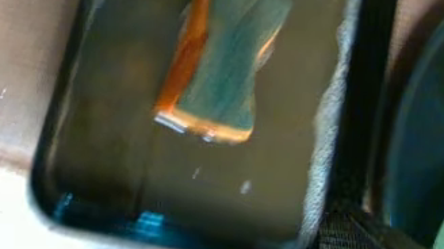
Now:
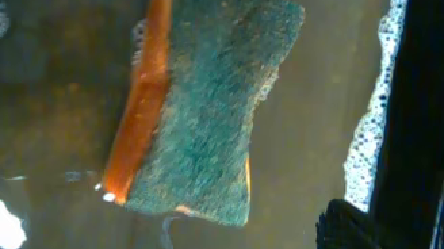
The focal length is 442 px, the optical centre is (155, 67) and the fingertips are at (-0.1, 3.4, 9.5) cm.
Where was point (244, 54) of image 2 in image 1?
[253, 27]
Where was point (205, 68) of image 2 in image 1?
[228, 32]
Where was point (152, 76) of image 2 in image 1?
[194, 35]
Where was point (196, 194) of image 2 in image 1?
[219, 110]
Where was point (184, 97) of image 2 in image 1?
[214, 48]
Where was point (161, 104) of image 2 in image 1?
[200, 51]
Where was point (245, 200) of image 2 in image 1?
[249, 119]
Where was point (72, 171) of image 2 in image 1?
[134, 99]
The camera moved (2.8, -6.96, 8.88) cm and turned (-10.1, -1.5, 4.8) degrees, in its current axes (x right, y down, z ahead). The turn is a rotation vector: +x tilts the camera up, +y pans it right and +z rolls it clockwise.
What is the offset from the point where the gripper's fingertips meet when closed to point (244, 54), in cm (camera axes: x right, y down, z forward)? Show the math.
Match in image 1: (253, 27)
Lens distortion: small
Without the rotation = (253, 27) rotated by (10.1, 1.5, -4.8) degrees = (262, -63)
Shift in y = -63 − 54 = -117 px
Pixels from centre = -63 − 67 = -130 px
Depth = (focal length × move down − pixels from centre × move ahead) ÷ shift = (442 × (-6.96) − (-130) × 8.88) ÷ (-117) = (-3076.32 − (-1154.4)) ÷ (-117) = -1921.92 ÷ (-117) = 16.4 cm
Right of the camera = (x − centre x) × depth ÷ focal length = (244 − 155) × 16.4 ÷ 442 = 3.3 cm
Down from the camera = (y − centre y) × depth ÷ focal length = (54 − 67) × 16.4 ÷ 442 = -0.5 cm
Offset = (right, down, depth) − fingertips = (3.3, -0.5, 16.4) − (-0.1, 3.4, 9.5) = (3.4, -3.9, 6.9) cm
If I closed now, would that point be between the fingertips? no
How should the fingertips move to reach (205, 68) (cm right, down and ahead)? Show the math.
Match in image 1: (228, 32)
Lens distortion: small
Without the rotation = (228, 32) rotated by (10.1, 1.5, -4.8) degrees = (236, -55)
Shift in y = -55 − 68 = -123 px
Pixels from centre = -55 − 67 = -122 px
Depth = (focal length × move down − pixels from centre × move ahead) ÷ shift = (442 × (-6.96) − (-122) × 8.88) ÷ (-123) = (-3076.32 − (-1083.36)) ÷ (-123) = -1992.96 ÷ (-123) = 16.2 cm
Right of the camera = (x − centre x) × depth ÷ focal length = (205 − 155) × 16.2 ÷ 442 = 1.8 cm
Down from the camera = (y − centre y) × depth ÷ focal length = (68 − 67) × 16.2 ÷ 442 = 0.0 cm
Offset = (right, down, depth) − fingertips = (1.8, 0.0, 16.2) − (-0.1, 3.4, 9.5) = (1.9, -3.4, 6.7) cm
If I closed now, would that point be between the fingertips? no
